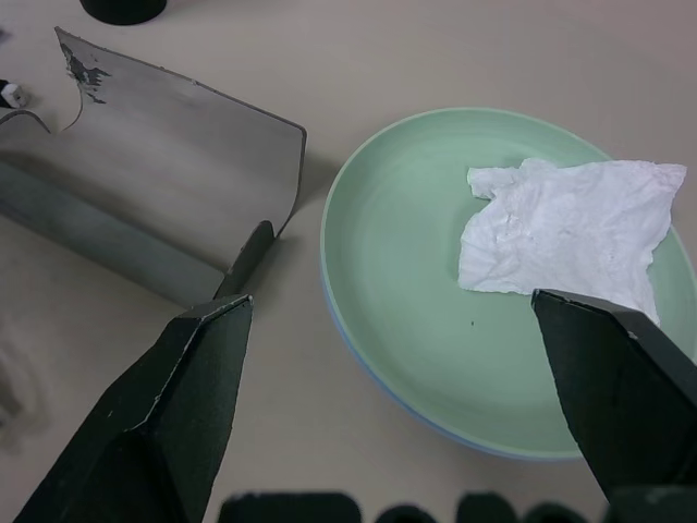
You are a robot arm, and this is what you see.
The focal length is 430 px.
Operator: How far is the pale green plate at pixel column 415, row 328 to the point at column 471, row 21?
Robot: about 27.1 cm
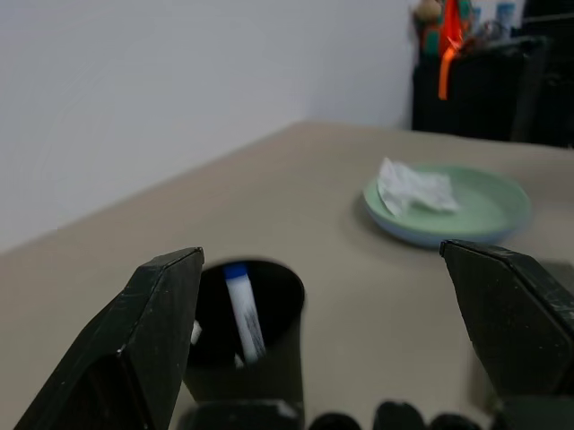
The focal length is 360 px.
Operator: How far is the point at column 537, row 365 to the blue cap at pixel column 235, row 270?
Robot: about 17.2 cm
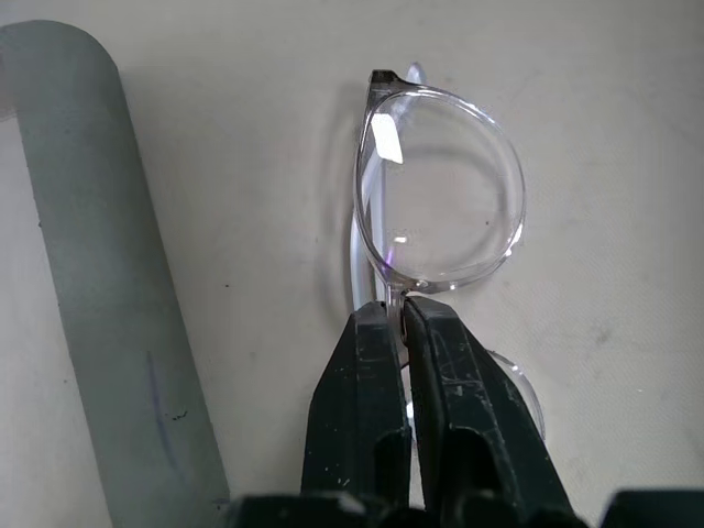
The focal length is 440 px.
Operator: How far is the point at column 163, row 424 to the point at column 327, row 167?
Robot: about 8.3 cm
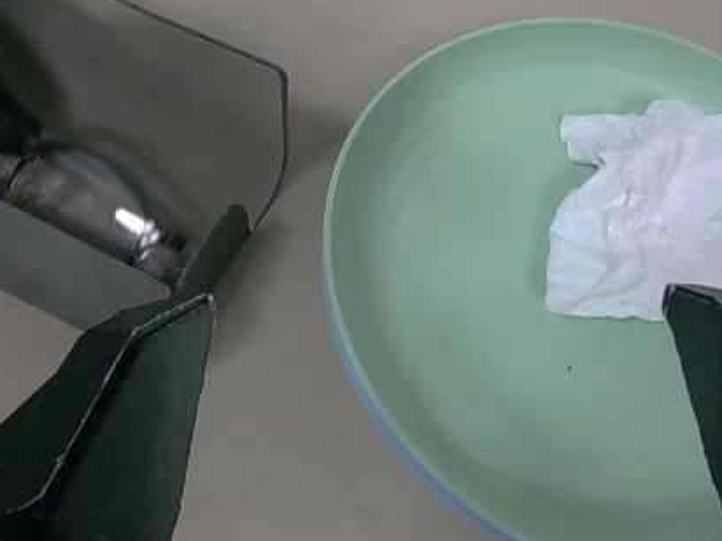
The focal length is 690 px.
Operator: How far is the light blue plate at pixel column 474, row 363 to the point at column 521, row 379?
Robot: about 1.5 cm
